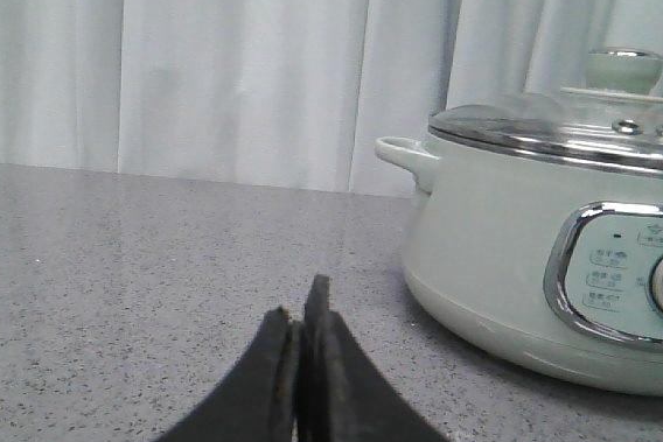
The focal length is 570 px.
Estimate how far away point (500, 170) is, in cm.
32.1
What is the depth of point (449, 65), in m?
0.75
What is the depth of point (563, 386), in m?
0.34
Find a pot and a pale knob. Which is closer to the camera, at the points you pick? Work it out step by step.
Pot: at (555, 247), depth ≈ 30.3 cm
Pale knob: at (623, 69), depth ≈ 36.5 cm
Depths: 30.3 < 36.5
Closer: pot
